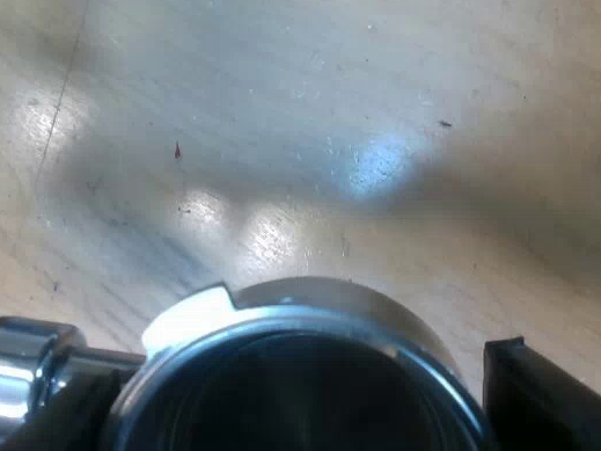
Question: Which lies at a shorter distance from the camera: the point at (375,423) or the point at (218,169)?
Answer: The point at (375,423)

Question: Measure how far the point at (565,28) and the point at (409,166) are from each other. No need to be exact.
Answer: ~68 millimetres

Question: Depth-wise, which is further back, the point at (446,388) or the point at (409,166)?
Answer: The point at (409,166)

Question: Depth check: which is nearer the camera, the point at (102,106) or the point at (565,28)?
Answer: The point at (565,28)

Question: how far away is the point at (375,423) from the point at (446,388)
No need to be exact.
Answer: ~23 millimetres

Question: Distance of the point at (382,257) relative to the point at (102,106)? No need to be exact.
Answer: ~127 millimetres

